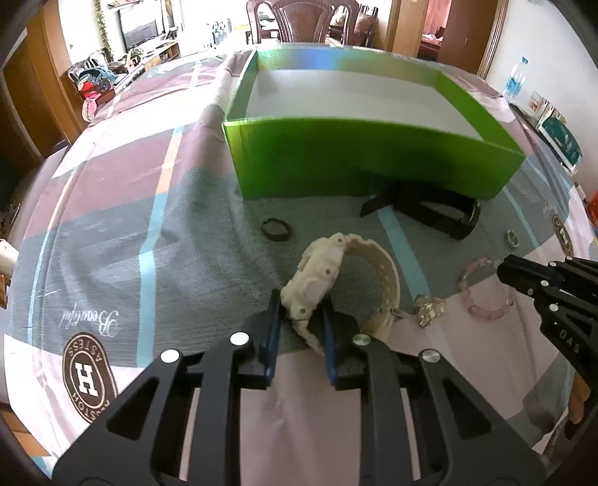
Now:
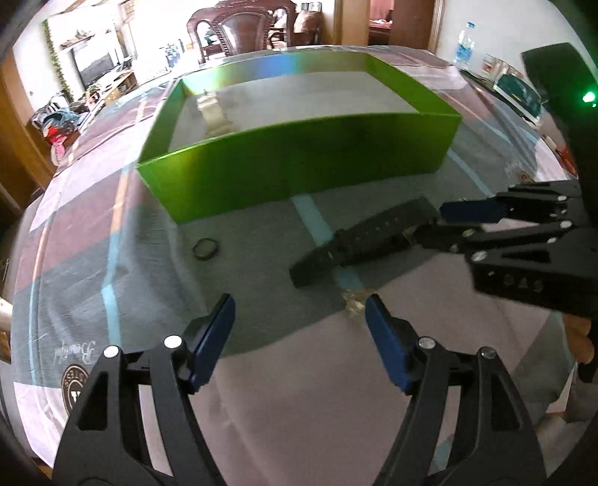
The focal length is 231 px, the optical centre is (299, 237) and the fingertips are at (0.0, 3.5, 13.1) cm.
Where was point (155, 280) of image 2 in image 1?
[212, 255]
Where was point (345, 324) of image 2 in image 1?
[414, 330]
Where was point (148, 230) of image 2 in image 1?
[207, 199]
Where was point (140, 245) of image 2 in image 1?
[197, 213]
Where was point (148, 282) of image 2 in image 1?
[203, 255]
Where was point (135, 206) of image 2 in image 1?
[195, 169]
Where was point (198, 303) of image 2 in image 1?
[270, 285]
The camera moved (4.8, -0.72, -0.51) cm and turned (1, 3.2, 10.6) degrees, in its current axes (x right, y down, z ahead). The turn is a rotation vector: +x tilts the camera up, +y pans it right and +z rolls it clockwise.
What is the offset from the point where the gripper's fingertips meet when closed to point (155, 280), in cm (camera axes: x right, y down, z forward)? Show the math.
Same point in image 1: (212, 255)
Lens distortion: too large to triangulate
Depth by eye ≈ 15.0 cm
Right of the camera ≈ -11.1 cm
Down from the camera ≈ 3.3 cm
From the fingertips = (right, down, depth) - fingertips = (-11.1, 3.3, 15.0) - (0.0, 3.5, 13.1) = (-11.1, -0.2, 1.9) cm
Would closing now pinch that exact spot? no
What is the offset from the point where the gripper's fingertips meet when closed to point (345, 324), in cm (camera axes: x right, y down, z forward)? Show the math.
Same point in image 1: (414, 330)
Lens distortion: too large to triangulate
Depth by eye ≈ 13.9 cm
Right of the camera ≈ 3.0 cm
Down from the camera ≈ 5.6 cm
From the fingertips = (right, down, depth) - fingertips = (3.0, 5.6, 13.9) - (0.0, 3.5, 13.1) = (3.0, 2.1, 0.8) cm
Would closing now pinch that exact spot? no
